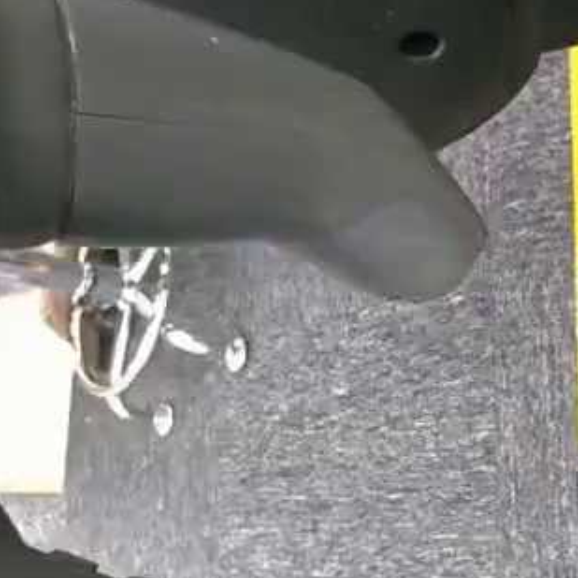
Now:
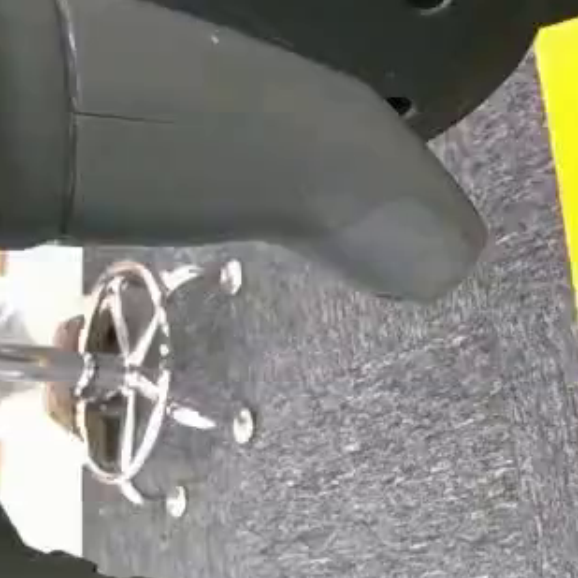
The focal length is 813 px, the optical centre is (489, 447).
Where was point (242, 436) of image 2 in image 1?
[233, 365]
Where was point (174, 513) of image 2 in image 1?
[160, 432]
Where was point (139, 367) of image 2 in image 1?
[138, 283]
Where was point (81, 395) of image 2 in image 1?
[78, 303]
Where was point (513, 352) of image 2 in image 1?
[508, 319]
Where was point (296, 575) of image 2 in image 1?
[273, 508]
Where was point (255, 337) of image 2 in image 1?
[256, 268]
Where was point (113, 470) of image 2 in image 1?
[102, 382]
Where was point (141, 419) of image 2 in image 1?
[135, 335]
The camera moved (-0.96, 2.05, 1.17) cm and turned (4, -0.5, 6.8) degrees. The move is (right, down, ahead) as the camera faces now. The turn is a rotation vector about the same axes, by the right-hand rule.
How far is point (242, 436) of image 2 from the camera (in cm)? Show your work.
Same point in image 1: (233, 365)
Lens distortion: small
Without the rotation = (233, 365) rotated by (-4, 0.5, -6.8) degrees = (237, 452)
Parallax in y = 452 - 436 = 16 px
Pixels from centre = 452 - 447 = 5 px
Depth = (focal length × move down - pixels from centre × move ahead) / parallax = (813 × 2.05 - 5 × 1.17) / 16 = (1666.65 - 5.85) / 16 = 1660.8 / 16 = 103.8 cm
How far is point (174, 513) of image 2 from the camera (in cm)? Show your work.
Same point in image 1: (160, 432)
Lens distortion: small
Without the rotation = (160, 432) rotated by (-4, 0.5, -6.8) degrees = (171, 527)
Parallax in y = 527 - 513 = 14 px
Pixels from centre = 527 - 447 = 80 px
Depth = (focal length × move down - pixels from centre × move ahead) / parallax = (813 × 2.05 - 80 × 1.17) / 14 = (1666.65 - 93.6) / 14 = 1573.05 / 14 = 112.4 cm
